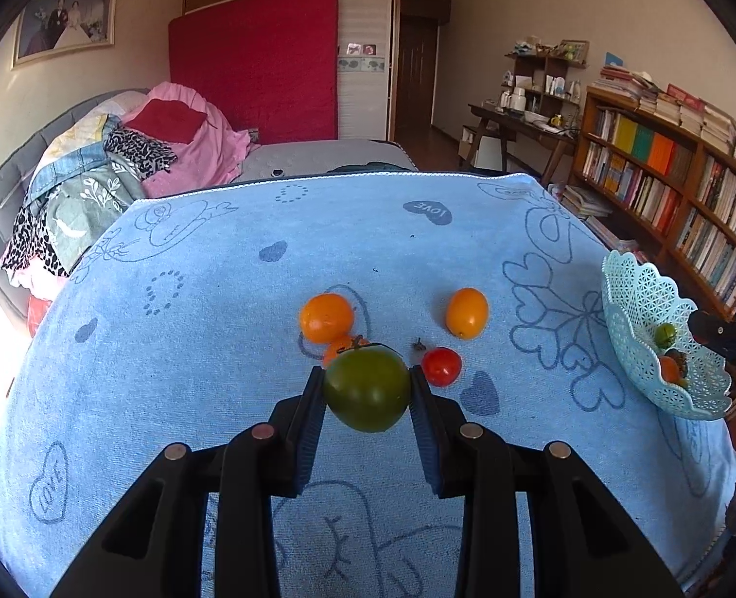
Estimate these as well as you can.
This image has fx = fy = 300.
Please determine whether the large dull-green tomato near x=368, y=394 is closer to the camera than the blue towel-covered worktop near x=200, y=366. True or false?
True
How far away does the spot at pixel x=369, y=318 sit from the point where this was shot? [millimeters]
Somewhere near 249 millimeters.
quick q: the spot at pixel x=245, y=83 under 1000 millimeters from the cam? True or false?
False
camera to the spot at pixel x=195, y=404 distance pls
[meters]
Approximately 0.178 meters.
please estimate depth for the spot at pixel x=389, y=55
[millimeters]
It's roughly 2439 millimeters from the lens.
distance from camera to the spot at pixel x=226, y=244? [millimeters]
Approximately 318 millimeters.
